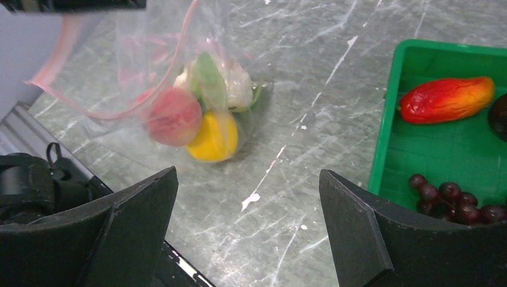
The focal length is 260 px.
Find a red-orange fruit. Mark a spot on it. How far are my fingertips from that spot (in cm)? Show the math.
Where the fingertips would meet: pixel (248, 175), depth ≈ 14.9 cm
Red-orange fruit: pixel (447, 98), depth ≈ 30.6 cm
Forward = object depth − fingertip depth = 30.6 − 14.9 = 15.7 cm
Right of the fingertips ≈ 23.1 cm
Down from the fingertips ≈ -7.0 cm
Distance = √(forward² + right² + down²) = √(15.7² + 23.1² + (-7.0)²) = 28.8 cm
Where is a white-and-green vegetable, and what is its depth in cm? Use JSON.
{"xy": [230, 84], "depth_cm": 34.9}
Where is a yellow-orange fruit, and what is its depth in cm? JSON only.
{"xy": [214, 139], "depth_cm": 34.0}
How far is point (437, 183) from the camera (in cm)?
32.3
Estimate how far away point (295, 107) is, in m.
0.402
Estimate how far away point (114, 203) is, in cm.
9.1
